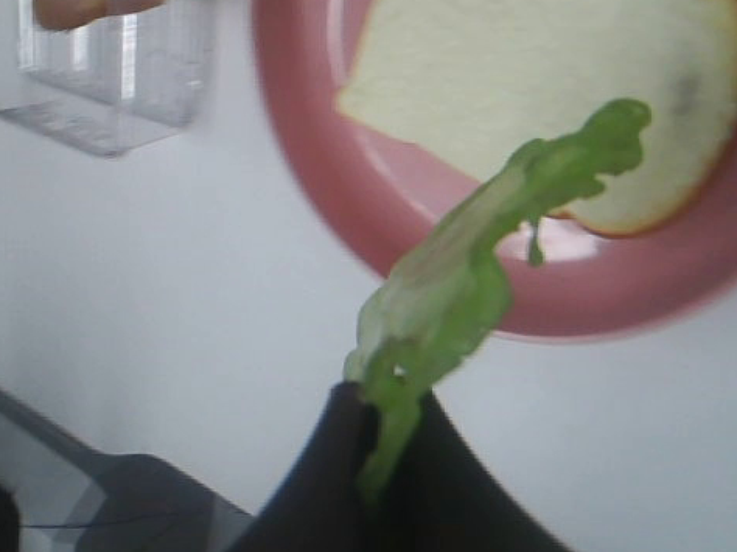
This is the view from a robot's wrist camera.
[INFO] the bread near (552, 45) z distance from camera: 10 in
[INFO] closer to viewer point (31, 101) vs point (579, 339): Point (579, 339)
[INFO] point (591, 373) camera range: 12 in
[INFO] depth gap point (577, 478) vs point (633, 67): 3 in
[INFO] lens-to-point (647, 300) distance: 10 in
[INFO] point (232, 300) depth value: 15 in
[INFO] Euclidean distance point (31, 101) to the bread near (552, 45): 12 in
